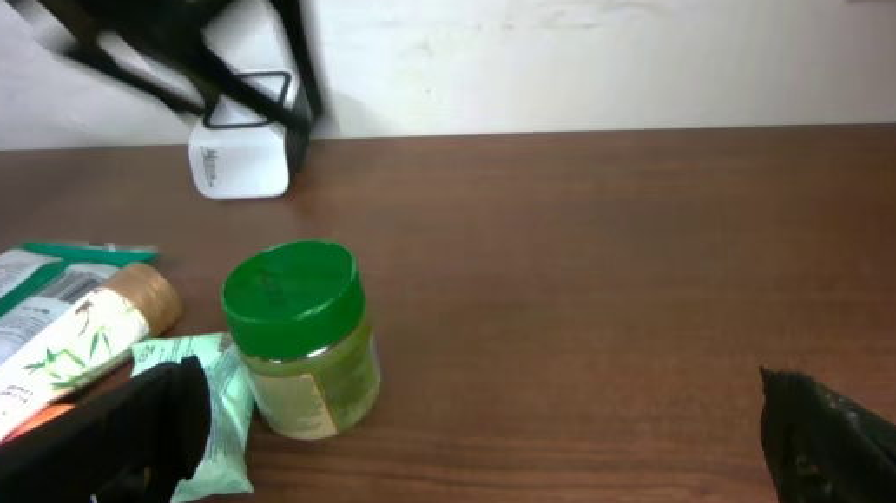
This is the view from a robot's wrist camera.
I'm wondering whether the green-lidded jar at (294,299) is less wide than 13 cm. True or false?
True
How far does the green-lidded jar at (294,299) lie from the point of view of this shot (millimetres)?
266 mm
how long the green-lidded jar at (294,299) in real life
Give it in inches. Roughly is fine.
4 in
